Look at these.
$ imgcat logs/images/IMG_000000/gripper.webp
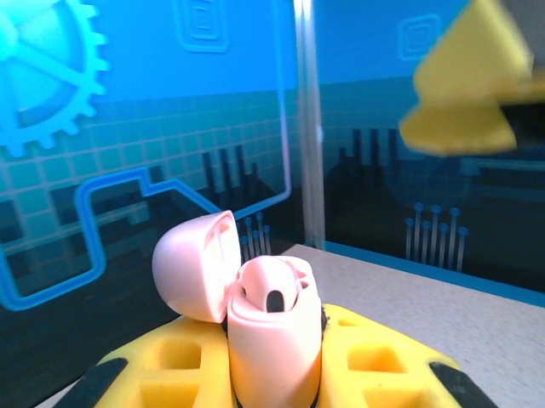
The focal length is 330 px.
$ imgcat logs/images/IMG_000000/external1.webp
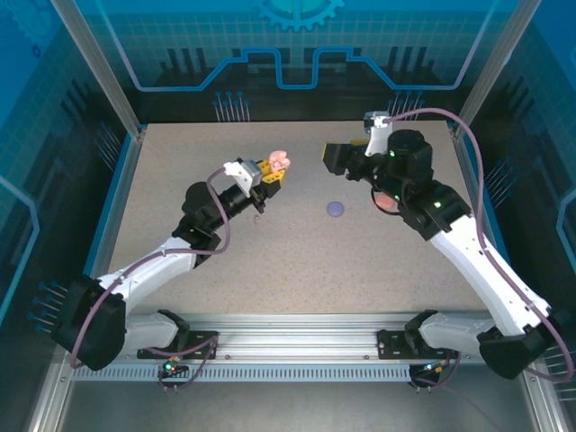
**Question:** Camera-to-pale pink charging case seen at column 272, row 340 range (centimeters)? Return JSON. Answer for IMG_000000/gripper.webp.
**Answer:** {"value_cm": 6.5}

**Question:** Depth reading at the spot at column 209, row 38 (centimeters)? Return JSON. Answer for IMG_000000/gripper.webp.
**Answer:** {"value_cm": 61.3}

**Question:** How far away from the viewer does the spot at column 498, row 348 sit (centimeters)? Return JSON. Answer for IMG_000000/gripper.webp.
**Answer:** {"value_cm": 48.9}

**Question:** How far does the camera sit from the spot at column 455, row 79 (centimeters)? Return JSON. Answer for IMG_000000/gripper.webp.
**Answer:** {"value_cm": 12.5}

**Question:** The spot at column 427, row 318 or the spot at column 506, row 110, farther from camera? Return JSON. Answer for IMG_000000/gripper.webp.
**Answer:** {"value": "spot at column 427, row 318"}

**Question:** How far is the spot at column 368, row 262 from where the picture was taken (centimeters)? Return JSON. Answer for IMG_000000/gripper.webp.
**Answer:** {"value_cm": 80.1}

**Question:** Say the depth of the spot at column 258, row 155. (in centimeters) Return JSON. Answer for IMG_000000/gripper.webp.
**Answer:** {"value_cm": 74.6}

